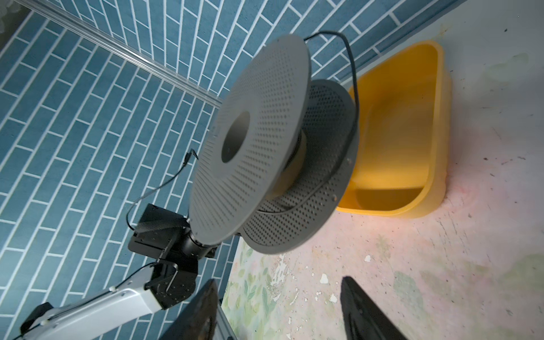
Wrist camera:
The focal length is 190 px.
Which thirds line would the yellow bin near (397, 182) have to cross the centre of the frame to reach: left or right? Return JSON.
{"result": "left"}
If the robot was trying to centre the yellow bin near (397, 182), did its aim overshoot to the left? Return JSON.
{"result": "yes"}
